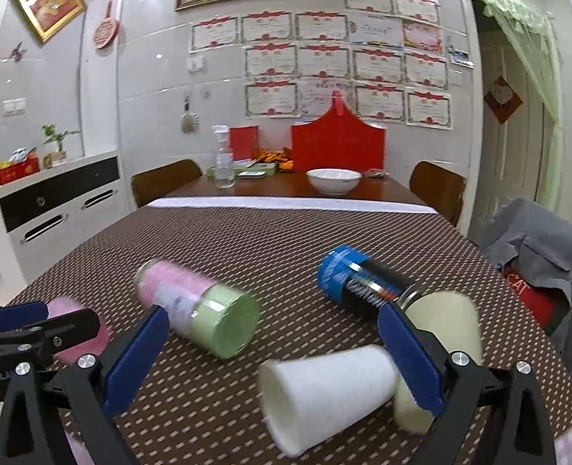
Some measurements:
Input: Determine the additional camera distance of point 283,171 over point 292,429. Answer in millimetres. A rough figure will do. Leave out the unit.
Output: 973
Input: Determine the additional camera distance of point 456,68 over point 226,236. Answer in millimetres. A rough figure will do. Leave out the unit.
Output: 503
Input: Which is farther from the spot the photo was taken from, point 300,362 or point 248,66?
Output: point 248,66
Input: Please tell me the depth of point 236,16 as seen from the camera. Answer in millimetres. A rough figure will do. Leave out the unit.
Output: 1028
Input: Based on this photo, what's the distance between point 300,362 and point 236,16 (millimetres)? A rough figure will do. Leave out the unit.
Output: 1536
